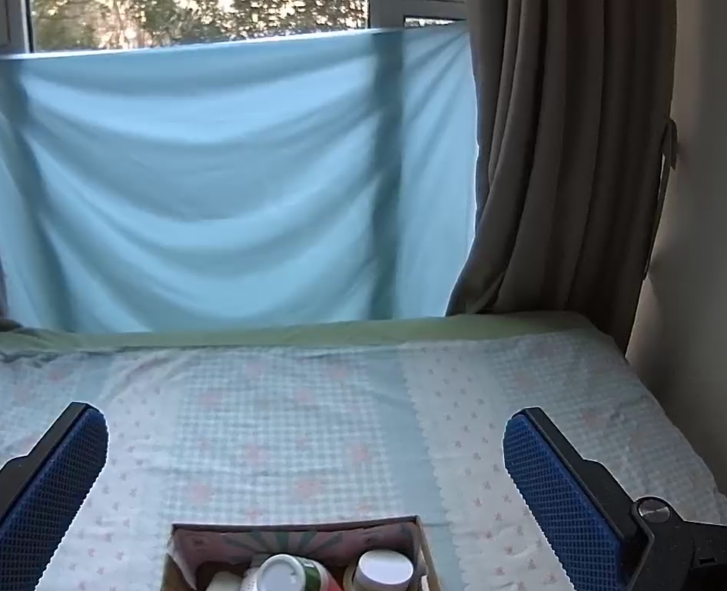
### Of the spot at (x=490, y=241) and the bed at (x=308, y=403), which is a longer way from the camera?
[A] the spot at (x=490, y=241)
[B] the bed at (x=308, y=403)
[A]

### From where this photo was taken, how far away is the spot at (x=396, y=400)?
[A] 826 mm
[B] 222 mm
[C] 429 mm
[A]

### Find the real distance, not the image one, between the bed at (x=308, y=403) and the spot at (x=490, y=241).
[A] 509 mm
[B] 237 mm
[A]

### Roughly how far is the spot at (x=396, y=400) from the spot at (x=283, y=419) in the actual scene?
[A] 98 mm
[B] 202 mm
[B]

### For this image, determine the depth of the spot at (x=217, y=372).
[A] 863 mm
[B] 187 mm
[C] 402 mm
[A]

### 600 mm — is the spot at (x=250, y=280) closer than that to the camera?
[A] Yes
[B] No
[B]

